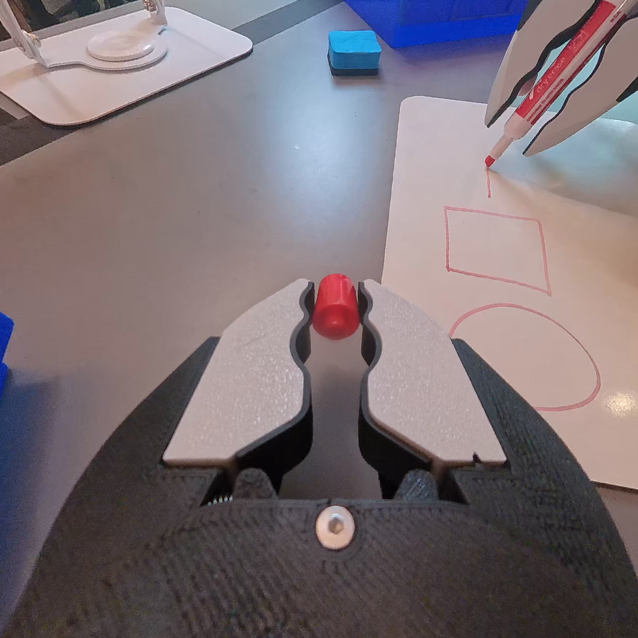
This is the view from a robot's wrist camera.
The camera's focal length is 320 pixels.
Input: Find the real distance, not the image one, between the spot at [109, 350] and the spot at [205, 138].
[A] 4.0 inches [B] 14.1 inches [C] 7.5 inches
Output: C
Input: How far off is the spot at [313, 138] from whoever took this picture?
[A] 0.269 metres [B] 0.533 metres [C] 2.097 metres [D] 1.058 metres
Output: A
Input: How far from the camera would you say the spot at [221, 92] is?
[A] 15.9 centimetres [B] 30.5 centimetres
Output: B
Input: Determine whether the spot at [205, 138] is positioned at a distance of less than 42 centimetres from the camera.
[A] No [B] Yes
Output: B
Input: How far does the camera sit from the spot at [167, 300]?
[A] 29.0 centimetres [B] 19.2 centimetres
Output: B
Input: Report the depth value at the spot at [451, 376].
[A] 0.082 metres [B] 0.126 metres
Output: A
